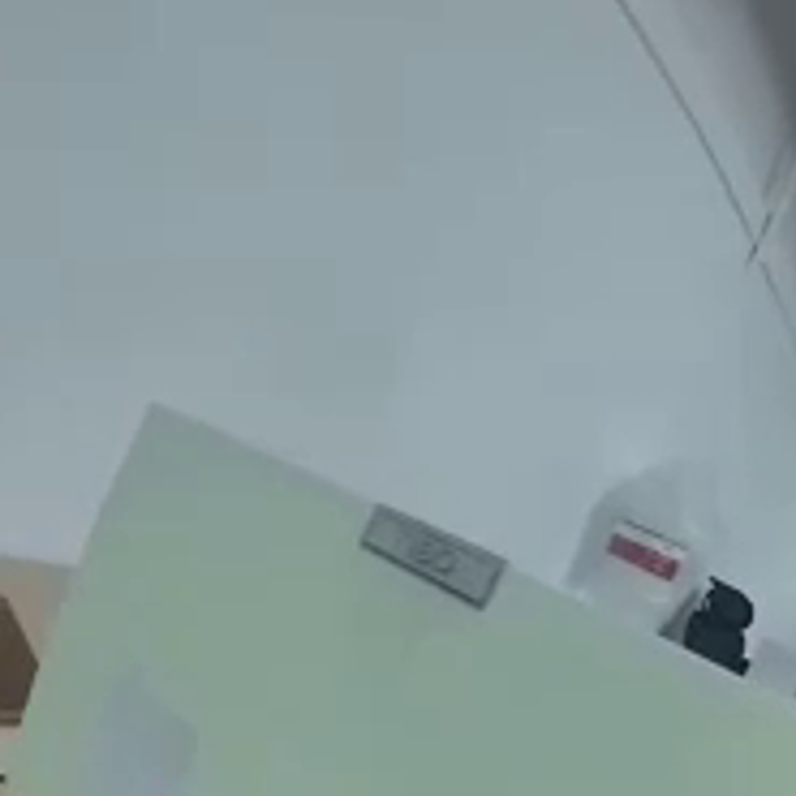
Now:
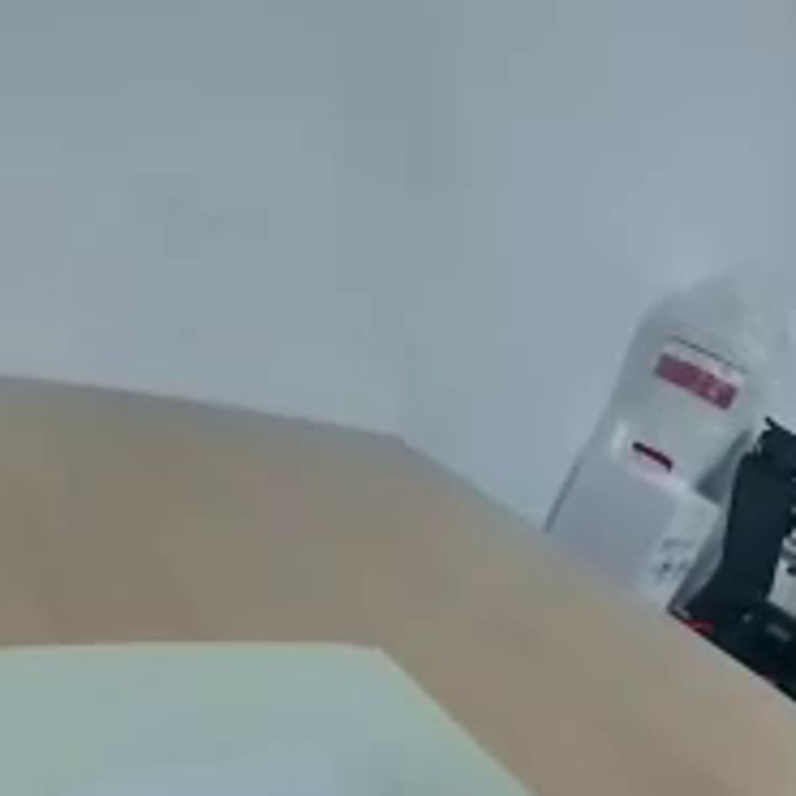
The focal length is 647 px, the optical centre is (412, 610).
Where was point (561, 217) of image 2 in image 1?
[525, 425]
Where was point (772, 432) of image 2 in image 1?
[717, 590]
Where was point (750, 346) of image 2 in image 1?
[689, 526]
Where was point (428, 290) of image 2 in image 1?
[414, 493]
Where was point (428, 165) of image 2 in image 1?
[417, 392]
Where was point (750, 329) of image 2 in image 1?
[688, 511]
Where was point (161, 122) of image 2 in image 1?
[209, 363]
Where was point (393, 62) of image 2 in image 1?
[392, 310]
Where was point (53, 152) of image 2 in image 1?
[123, 385]
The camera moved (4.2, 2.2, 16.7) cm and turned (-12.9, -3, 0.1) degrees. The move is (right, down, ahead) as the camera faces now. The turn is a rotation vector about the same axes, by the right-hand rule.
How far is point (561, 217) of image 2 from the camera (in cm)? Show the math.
Match in image 1: (525, 425)
Lens distortion: too large to triangulate
Depth by eye ≈ 106.7 cm
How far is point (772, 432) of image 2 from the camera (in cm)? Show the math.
Match in image 1: (717, 590)
Lens distortion: too large to triangulate
Depth by eye ≈ 206.5 cm
